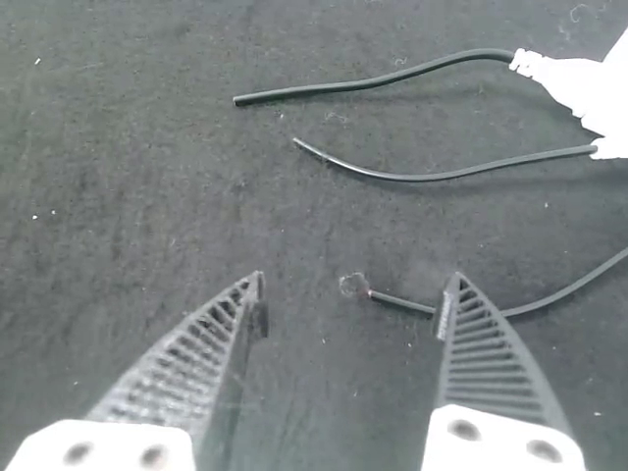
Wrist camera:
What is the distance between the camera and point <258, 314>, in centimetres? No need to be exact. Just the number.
12

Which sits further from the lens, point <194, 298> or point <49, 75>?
point <49, 75>

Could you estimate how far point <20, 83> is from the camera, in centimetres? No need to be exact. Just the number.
23

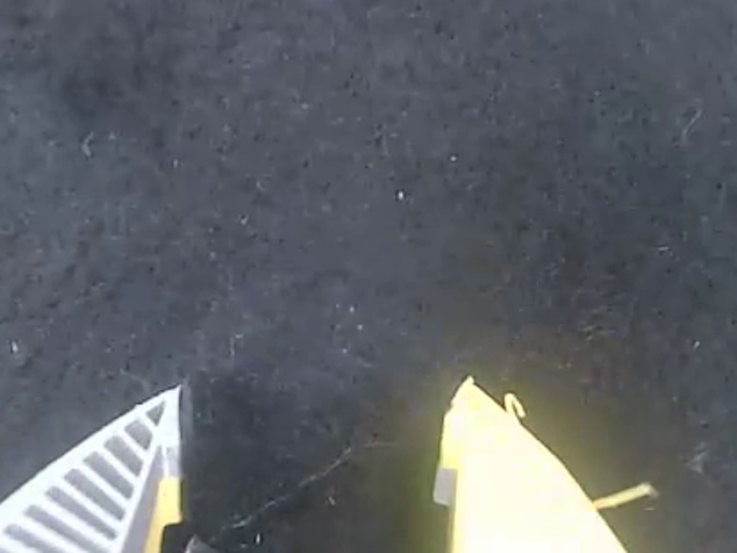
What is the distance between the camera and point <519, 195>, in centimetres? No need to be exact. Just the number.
14

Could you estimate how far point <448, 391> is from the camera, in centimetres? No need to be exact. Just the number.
14

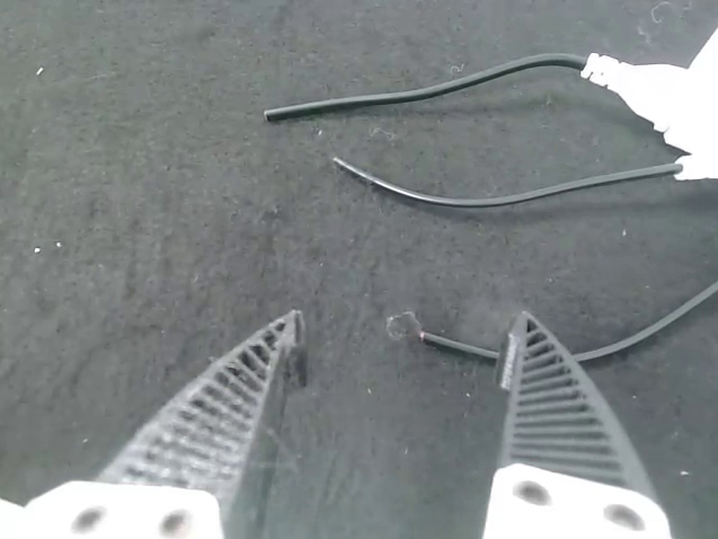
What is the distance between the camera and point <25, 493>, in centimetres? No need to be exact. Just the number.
17

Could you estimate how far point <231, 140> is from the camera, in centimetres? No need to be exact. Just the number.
21

